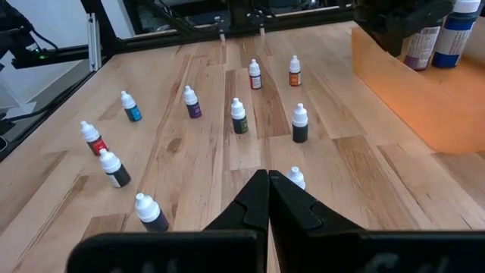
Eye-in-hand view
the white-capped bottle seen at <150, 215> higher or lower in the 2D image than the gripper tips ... Lower
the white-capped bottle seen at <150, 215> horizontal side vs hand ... Left
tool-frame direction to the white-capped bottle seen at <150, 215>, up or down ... Down
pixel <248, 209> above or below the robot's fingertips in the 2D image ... Below
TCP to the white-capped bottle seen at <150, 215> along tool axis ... 0.07 metres
